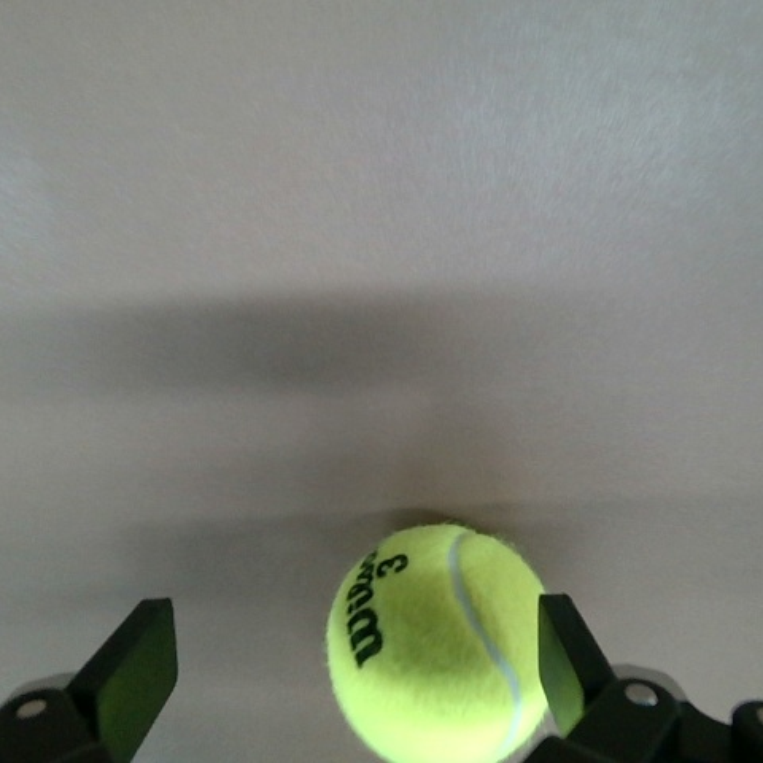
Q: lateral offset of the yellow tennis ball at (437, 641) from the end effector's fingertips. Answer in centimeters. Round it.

Right by 2 centimeters.

